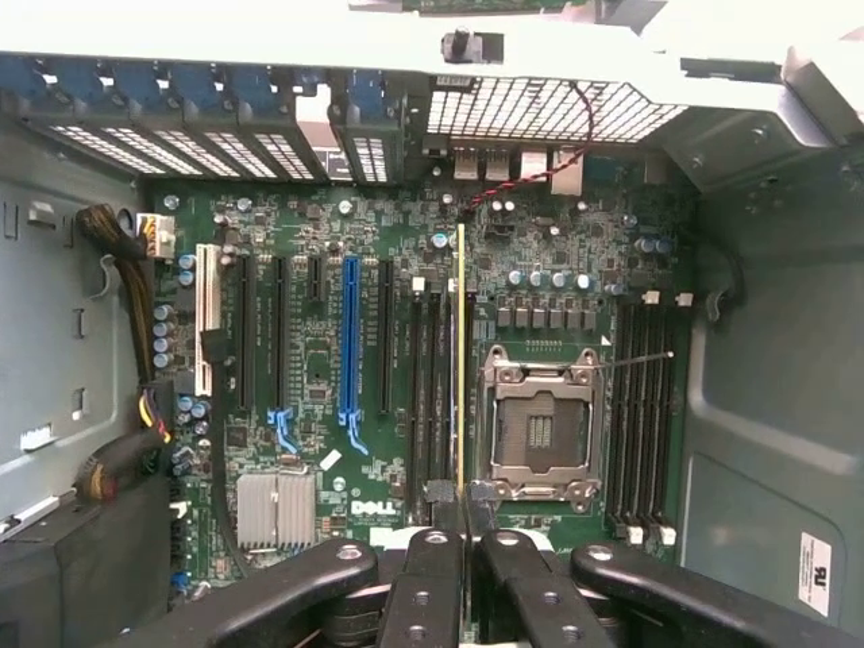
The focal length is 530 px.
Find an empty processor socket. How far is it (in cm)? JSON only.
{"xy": [542, 427], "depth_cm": 32.5}
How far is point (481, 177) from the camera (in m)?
0.311
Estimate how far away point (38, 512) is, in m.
0.222
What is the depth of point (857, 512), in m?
0.208
